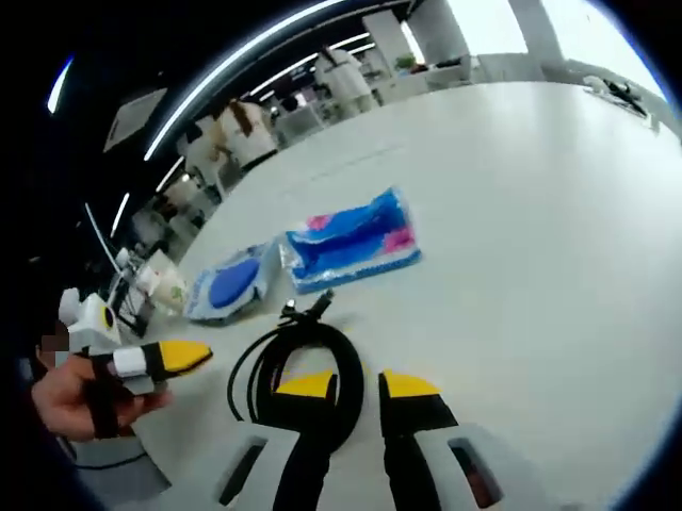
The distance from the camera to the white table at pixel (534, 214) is 15.1 centimeters.
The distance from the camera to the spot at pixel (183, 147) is 311.3 centimeters.
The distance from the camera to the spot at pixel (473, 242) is 16.7 centimeters.
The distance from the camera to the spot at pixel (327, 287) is 20.9 centimeters.
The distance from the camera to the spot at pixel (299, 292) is 22.1 centimeters.
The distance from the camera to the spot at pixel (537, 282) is 11.8 centimeters.
